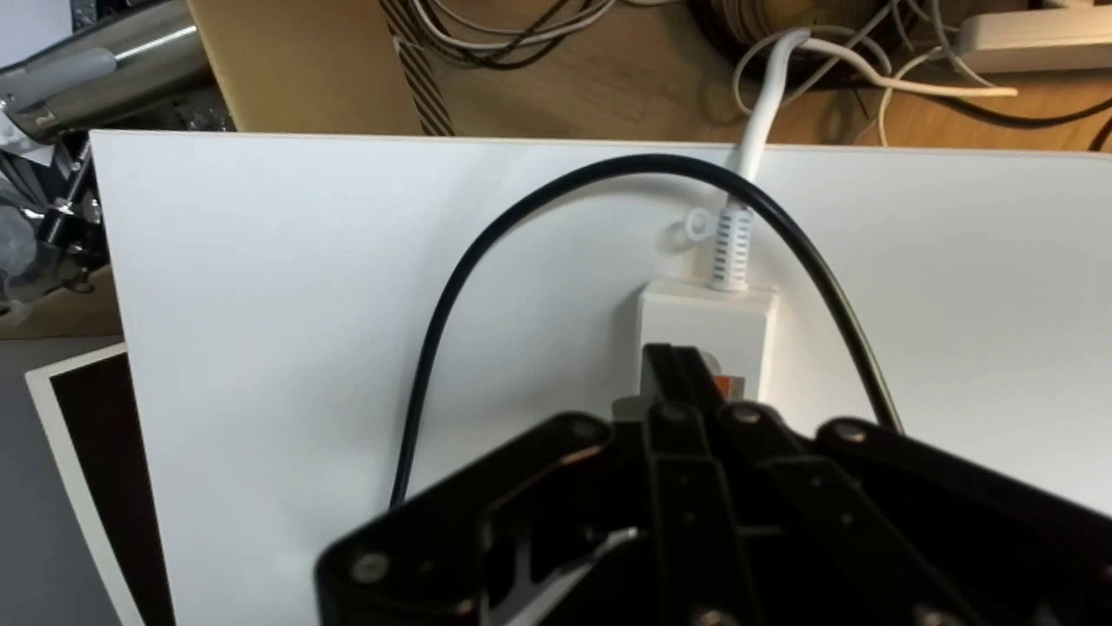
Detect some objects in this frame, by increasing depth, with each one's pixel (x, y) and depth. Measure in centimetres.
1. white power adapter: [732, 331], 22.9 cm
2. white cable: [733, 232], 23.6 cm
3. silver metal cylinder: [157, 50], 64.4 cm
4. white power strip: [1072, 37], 70.0 cm
5. white cable: [867, 71], 80.6 cm
6. black cable: [979, 113], 80.6 cm
7. black cable: [493, 60], 99.2 cm

